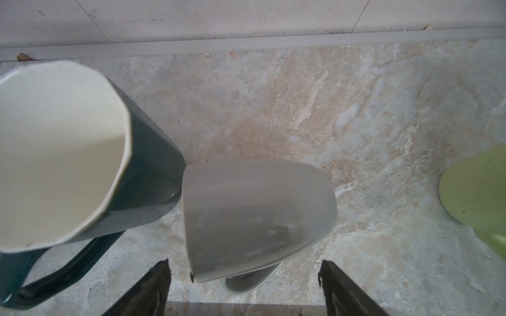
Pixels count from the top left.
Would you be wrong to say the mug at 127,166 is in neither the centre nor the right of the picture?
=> no
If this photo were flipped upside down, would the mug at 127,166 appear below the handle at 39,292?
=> yes
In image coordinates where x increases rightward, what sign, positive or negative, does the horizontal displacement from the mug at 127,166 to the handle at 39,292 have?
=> negative
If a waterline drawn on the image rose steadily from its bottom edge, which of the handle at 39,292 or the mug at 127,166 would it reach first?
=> the handle
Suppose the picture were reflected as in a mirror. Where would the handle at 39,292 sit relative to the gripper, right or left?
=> right
